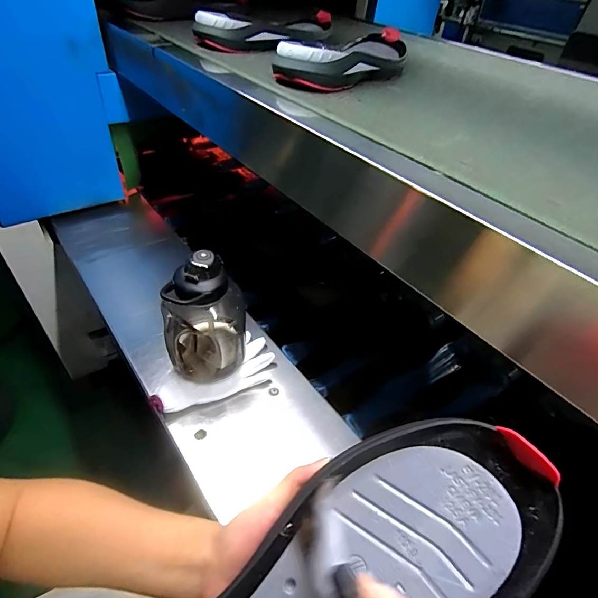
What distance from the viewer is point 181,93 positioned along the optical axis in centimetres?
62.7

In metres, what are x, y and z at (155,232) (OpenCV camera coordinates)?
(-0.372, -0.171, 0.968)

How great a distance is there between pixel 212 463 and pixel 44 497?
31.2 centimetres

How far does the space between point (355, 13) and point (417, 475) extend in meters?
1.289

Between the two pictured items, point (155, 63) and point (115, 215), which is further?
point (115, 215)

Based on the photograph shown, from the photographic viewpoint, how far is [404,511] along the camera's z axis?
24.5cm

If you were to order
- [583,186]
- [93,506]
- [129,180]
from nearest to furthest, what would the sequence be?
[93,506] → [583,186] → [129,180]

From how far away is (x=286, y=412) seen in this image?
62.2cm

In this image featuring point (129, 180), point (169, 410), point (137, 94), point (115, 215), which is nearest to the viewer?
point (169, 410)

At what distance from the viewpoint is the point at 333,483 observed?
0.257 meters

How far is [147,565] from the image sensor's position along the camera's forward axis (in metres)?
0.269

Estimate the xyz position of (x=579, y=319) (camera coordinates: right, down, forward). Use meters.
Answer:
(0.422, 0.031, 0.564)

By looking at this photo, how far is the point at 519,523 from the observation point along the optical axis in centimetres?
22.2

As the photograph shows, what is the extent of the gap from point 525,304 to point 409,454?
482 mm

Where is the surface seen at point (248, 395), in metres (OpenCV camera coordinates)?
(-0.087, 0.165, 0.639)

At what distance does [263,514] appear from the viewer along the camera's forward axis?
262 mm

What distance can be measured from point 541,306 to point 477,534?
0.485 metres

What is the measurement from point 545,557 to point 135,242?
3.031 feet

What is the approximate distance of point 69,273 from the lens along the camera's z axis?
42.77 inches

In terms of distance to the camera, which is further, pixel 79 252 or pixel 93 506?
pixel 79 252

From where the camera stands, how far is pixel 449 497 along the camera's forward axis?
0.238 metres

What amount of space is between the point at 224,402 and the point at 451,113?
1.805 ft

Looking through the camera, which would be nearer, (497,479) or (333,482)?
(497,479)
